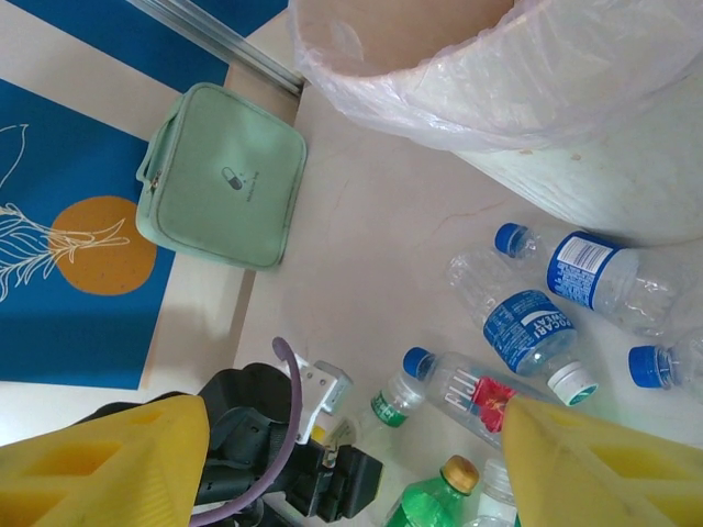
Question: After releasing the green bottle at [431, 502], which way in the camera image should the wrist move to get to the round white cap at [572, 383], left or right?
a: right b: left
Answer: a

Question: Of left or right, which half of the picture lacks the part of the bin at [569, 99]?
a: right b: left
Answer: b

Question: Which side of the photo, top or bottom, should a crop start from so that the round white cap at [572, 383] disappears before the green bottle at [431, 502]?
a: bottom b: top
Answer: b

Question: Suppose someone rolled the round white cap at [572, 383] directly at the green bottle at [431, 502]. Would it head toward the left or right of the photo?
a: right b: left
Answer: b

